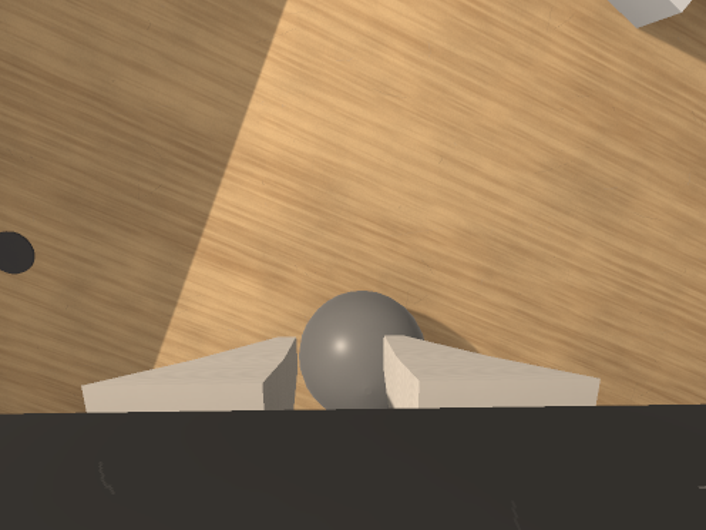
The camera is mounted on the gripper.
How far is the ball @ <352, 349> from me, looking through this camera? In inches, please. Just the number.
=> 7.6
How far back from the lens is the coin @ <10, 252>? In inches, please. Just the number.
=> 9.0
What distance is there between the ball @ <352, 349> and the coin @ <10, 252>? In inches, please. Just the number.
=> 7.9
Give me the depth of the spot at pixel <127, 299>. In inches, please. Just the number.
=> 9.5
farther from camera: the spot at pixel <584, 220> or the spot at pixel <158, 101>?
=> spot at pixel <584, 220>
